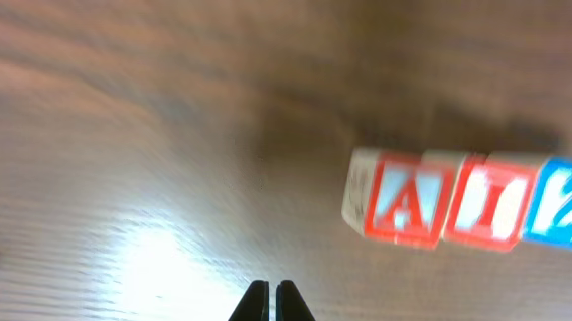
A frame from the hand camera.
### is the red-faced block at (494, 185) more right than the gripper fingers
yes

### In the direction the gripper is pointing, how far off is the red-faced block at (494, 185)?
Around 31 mm forward.

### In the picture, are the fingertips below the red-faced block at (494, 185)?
Yes.

